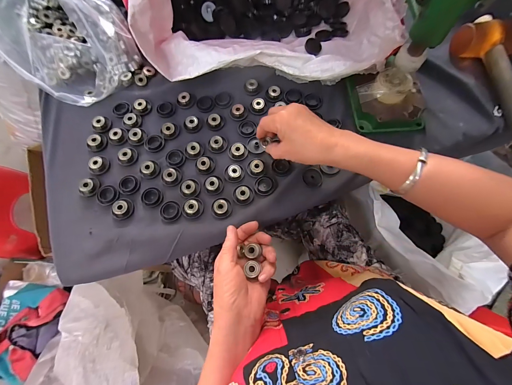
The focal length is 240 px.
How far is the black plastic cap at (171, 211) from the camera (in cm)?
37.5
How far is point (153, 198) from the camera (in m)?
0.378
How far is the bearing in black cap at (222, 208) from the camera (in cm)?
37.4
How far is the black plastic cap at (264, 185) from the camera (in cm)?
38.6
